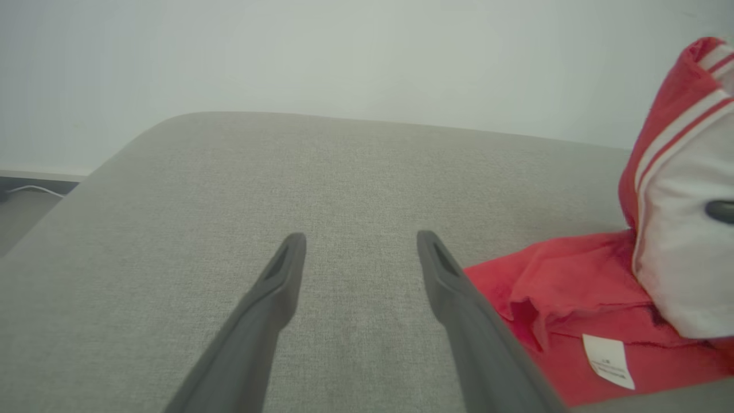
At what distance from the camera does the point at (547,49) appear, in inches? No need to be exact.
22 in
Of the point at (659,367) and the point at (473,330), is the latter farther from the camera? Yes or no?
No
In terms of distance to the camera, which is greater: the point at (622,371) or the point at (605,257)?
The point at (605,257)
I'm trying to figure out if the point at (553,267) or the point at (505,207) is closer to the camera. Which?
The point at (553,267)
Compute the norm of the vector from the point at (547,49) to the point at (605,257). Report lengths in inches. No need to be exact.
21 in
